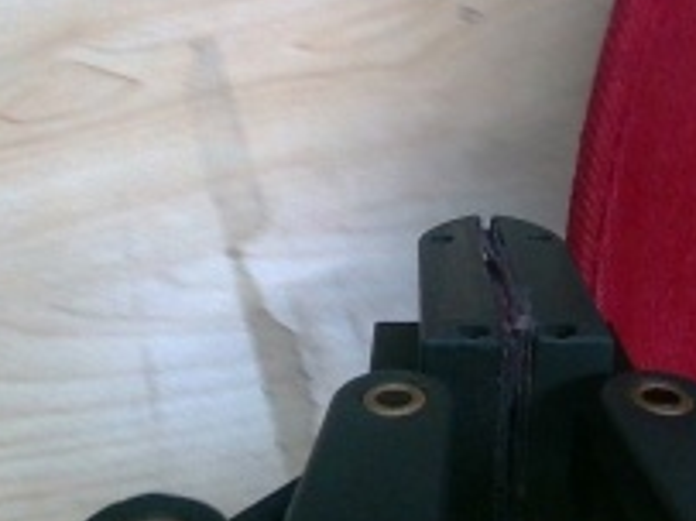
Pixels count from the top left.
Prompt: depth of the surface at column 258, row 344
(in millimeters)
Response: 146 mm

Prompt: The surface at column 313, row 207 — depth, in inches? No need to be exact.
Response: 6 in

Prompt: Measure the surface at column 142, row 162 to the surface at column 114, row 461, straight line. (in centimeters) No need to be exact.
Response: 6 cm

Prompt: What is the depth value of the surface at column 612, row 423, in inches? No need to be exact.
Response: 3 in

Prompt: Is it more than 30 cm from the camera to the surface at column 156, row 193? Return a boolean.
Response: False

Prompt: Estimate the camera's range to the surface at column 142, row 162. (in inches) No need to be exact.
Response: 6 in

